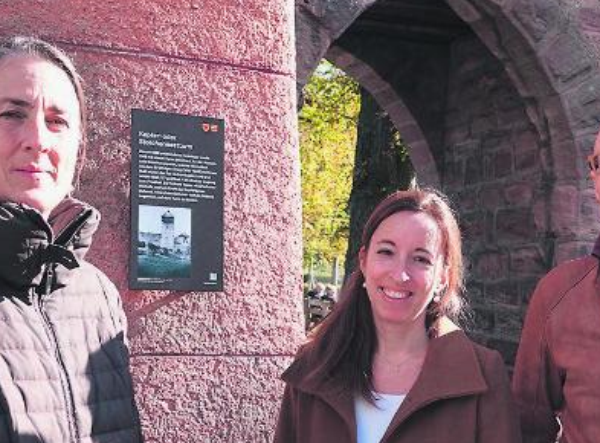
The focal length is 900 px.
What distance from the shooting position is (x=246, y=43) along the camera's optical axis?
226 cm

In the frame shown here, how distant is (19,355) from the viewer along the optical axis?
4.46 ft

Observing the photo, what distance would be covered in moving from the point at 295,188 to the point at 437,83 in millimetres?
5822

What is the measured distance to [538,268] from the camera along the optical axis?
6.42 metres

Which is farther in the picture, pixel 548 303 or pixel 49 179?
pixel 548 303

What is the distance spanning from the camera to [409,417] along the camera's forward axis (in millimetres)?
1821

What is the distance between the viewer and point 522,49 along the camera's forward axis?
6.14 m

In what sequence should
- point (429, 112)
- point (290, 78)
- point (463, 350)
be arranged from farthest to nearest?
1. point (429, 112)
2. point (290, 78)
3. point (463, 350)

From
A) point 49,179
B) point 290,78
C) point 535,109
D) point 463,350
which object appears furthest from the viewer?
point 535,109

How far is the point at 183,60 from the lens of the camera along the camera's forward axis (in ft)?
7.14

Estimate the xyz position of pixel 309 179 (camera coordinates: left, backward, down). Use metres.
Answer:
(-0.23, -22.10, -1.02)

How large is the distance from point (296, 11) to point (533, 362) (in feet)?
11.4

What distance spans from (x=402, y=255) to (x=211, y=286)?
1.61 feet

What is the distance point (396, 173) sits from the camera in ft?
33.2

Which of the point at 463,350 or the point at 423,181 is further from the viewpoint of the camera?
the point at 423,181

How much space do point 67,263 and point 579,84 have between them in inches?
205

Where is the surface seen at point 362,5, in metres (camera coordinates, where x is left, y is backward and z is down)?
(-0.37, -5.45, -1.28)

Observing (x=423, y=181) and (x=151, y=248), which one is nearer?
(x=151, y=248)

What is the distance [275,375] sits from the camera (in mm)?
2189

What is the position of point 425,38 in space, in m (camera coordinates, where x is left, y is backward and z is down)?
(-1.08, -7.86, -1.57)

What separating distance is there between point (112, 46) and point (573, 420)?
4.47ft

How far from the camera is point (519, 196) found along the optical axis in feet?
21.9

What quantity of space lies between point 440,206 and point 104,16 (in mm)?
882
